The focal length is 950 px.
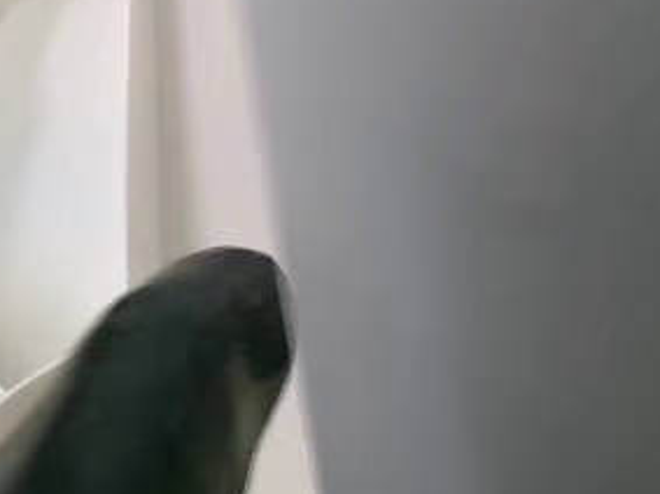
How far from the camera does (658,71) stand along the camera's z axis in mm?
46

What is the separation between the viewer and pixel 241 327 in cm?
7.9

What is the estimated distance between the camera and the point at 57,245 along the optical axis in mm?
218

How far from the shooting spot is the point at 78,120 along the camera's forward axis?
0.883 ft

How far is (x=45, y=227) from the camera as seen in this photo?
22.4cm

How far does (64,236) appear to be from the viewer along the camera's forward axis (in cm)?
22.0

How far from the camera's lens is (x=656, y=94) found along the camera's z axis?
4.7cm

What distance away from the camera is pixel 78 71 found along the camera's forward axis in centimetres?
29.8
